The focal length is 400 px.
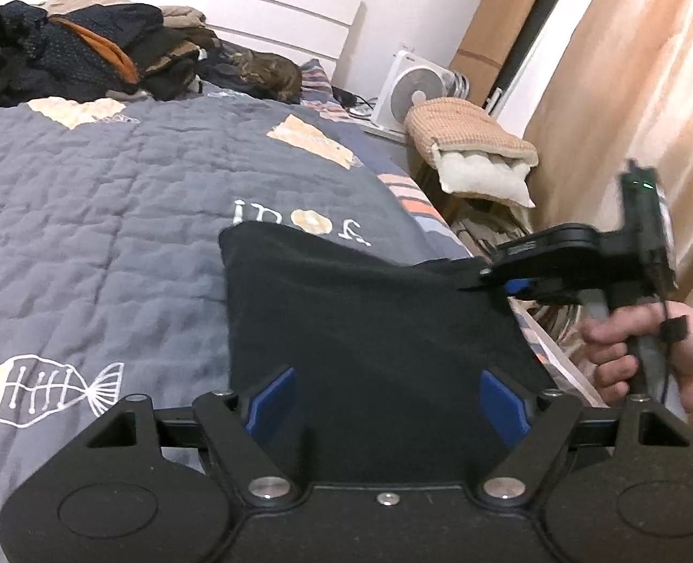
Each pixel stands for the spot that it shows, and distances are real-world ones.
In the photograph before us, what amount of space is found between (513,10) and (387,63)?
0.628 m

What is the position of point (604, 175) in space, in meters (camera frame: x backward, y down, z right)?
(-0.982, -0.317, 0.757)

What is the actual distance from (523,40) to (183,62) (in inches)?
52.59

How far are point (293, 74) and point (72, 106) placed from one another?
717 mm

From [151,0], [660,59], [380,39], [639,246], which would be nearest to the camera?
[639,246]

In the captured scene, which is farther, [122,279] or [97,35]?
[97,35]

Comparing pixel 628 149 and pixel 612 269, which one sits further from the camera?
pixel 628 149

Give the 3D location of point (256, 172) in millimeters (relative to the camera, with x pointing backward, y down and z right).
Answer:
(-579, -162, -137)

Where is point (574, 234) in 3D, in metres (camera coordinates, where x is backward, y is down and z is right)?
(-0.232, -0.031, 0.149)

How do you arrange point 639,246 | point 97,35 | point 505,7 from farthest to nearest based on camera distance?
point 505,7 > point 97,35 > point 639,246

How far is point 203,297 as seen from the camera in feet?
1.076

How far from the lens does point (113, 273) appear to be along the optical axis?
0.308 metres

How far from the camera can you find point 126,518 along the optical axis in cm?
4.9

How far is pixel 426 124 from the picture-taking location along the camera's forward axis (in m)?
1.268

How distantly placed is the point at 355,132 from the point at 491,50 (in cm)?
86.6

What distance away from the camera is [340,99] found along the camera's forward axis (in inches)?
62.59

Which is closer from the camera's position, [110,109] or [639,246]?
[639,246]

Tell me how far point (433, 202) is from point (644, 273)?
49.03 inches

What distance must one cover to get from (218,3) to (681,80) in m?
1.595

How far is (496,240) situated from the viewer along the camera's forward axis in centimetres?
119.1

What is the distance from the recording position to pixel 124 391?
0.224 metres

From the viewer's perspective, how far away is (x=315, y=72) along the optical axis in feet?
4.644

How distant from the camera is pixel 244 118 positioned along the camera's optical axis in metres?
0.809
